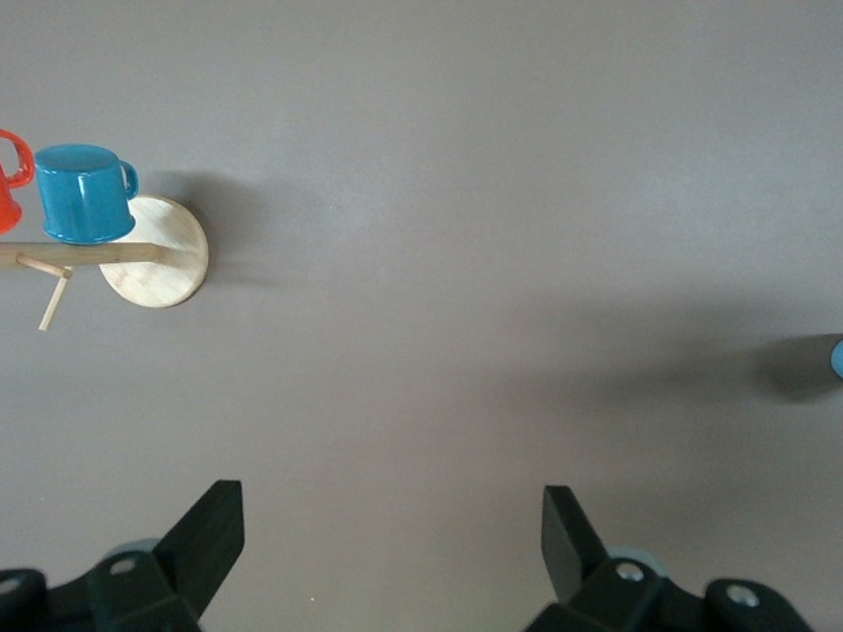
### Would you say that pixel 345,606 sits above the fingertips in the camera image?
No.

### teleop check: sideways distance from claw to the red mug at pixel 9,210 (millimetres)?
About 282 mm left.

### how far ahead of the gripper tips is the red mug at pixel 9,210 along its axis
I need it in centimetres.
It's 20.2 cm.

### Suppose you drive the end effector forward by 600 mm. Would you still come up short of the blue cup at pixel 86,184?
no

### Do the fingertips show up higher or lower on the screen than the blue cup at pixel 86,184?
The fingertips are lower in the image.

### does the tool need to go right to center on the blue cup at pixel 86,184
no

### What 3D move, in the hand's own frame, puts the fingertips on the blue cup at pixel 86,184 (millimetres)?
Move the gripper 284 mm left, 156 mm up and 289 mm forward.

